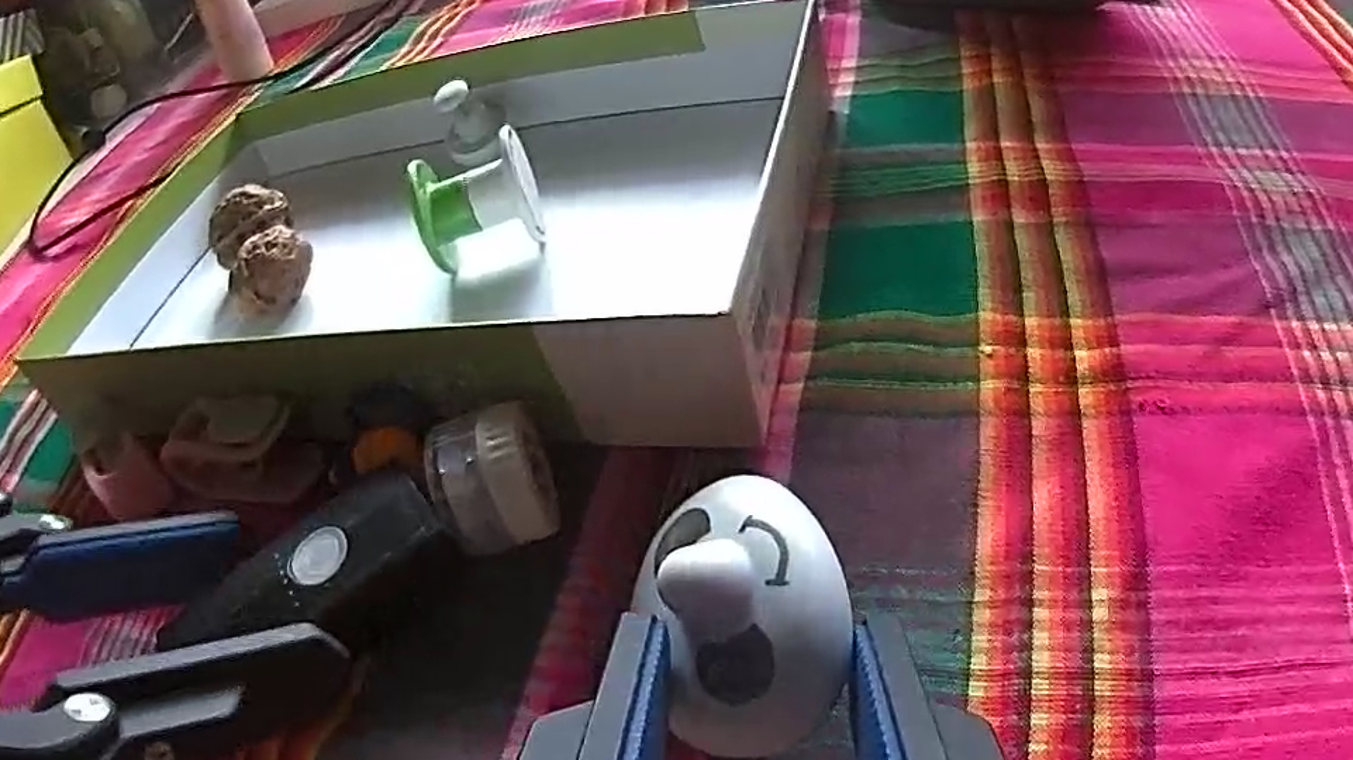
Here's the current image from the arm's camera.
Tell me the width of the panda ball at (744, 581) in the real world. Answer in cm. It's about 2.6 centimeters across.
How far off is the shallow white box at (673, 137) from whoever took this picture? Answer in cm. I'd estimate 26.0 centimeters.
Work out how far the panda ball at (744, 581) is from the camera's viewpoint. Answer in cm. 11.7 centimeters from the camera.
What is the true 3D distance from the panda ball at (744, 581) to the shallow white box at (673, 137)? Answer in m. About 0.183 meters, straight-line.
